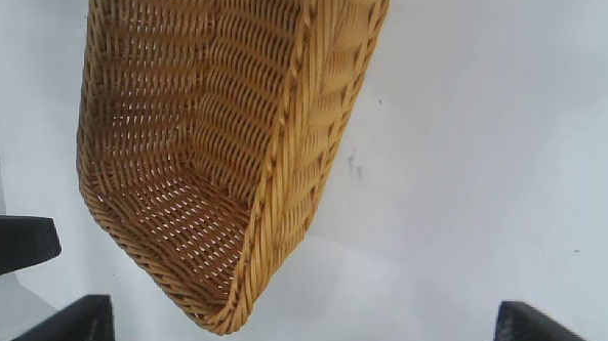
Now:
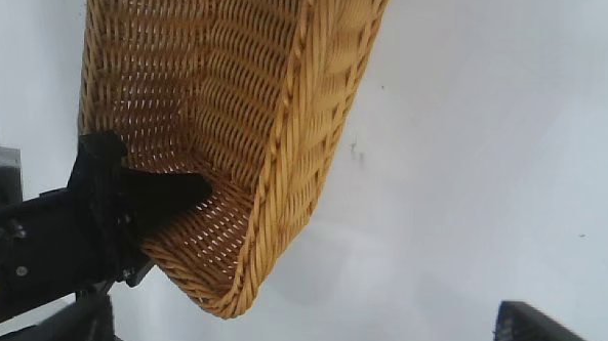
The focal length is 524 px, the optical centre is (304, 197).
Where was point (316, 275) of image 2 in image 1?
[312, 289]
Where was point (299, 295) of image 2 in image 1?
[296, 308]
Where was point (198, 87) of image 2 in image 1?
[196, 103]
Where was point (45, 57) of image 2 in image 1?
[44, 69]
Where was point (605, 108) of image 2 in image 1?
[599, 125]
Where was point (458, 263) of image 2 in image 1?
[454, 278]
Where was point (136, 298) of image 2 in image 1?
[132, 310]
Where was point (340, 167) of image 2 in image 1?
[337, 181]
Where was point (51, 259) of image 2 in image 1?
moved
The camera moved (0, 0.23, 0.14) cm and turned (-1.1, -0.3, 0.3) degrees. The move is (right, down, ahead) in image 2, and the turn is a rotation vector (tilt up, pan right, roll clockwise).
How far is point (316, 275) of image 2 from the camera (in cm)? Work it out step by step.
Match in image 1: (312, 289)
Lens distortion: small
Corrected for the turn = (312, 289) rotated by (1.1, 0.3, -0.3) degrees = (315, 279)
Parallax in y = 279 - 275 = 4 px, too small to triangulate
Estimated depth ~ 35.6 cm
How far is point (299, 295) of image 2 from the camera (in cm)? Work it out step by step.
Match in image 1: (296, 308)
Lens distortion: small
Corrected for the turn = (296, 308) rotated by (1.1, 0.3, -0.3) degrees = (299, 298)
Parallax in y = 298 - 295 = 3 px, too small to triangulate
Estimated depth ~ 36.9 cm
